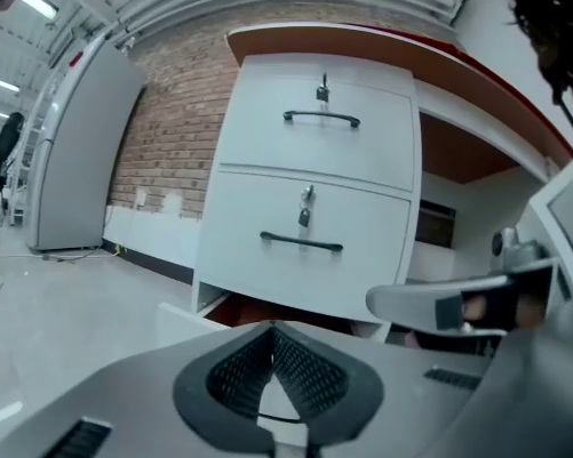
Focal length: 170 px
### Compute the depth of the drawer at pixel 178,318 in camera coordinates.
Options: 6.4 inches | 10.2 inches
6.4 inches

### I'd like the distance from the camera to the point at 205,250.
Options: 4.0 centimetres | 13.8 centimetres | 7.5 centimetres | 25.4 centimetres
25.4 centimetres

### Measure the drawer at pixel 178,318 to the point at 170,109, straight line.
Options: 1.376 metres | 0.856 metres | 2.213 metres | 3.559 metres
1.376 metres

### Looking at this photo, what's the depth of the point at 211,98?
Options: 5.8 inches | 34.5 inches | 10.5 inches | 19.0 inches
34.5 inches

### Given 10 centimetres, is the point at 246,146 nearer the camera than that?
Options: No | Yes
No

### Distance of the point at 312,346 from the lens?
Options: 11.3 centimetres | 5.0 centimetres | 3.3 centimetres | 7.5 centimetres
7.5 centimetres

